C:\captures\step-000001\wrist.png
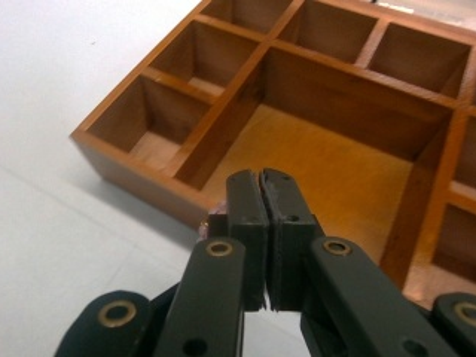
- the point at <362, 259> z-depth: 0.07 m
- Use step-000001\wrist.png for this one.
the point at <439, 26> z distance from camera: 0.23 m
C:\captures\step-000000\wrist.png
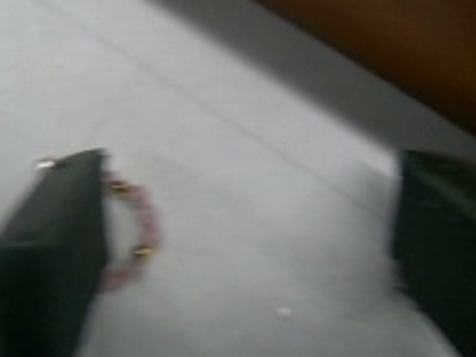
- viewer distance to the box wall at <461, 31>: 0.09 m
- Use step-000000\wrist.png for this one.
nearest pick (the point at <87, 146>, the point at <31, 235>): the point at <31, 235>
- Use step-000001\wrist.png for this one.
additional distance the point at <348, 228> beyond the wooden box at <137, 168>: 0.03 m
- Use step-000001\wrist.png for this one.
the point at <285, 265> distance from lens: 0.08 m
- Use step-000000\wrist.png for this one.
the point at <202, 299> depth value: 0.10 m
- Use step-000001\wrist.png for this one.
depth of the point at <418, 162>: 0.22 m
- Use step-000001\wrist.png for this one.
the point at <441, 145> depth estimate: 0.19 m
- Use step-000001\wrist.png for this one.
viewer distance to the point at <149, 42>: 0.30 m
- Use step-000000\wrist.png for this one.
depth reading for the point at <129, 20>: 0.12 m
